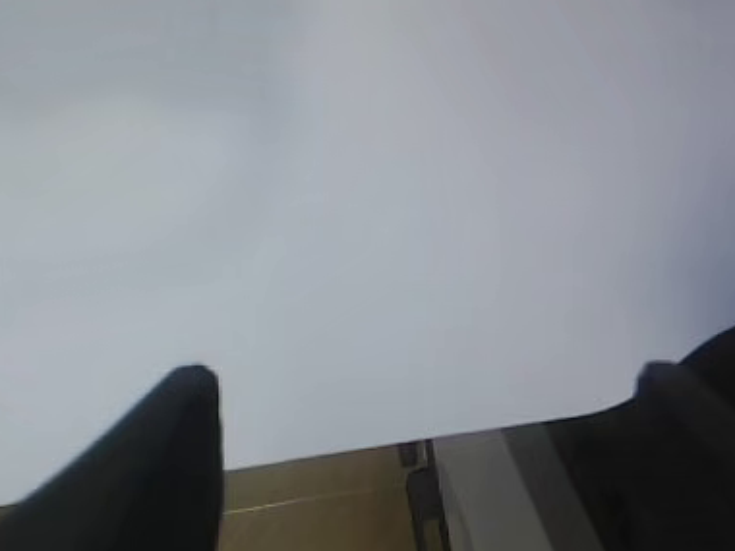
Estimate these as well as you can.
Pixel 532,480 is it farther from camera than pixel 200,403? (Y/N) Answer: Y
Check: pixel 82,285 nearer than 30 inches to camera? (Y/N) Answer: Y
Distance, pixel 486,544 to pixel 200,403 (inches)? Answer in a sentence. Answer: The distance of pixel 486,544 from pixel 200,403 is about 29.5 inches.
Check the photo: how much farther is pixel 296,480 than pixel 486,544 (inches)? Answer in a sentence. Answer: The range offset of pixel 296,480 beyond pixel 486,544 is 11.1 inches.
Need depth of pixel 612,16 from the camera. Report lengths in inches. Answer in a sentence. Answer: The picture puts pixel 612,16 at a depth of 11.5 inches.
How far from pixel 82,285 is pixel 296,480 (inches)? Answer in a sentence. Answer: A straight line from pixel 296,480 to pixel 82,285 would be 32.2 inches long.
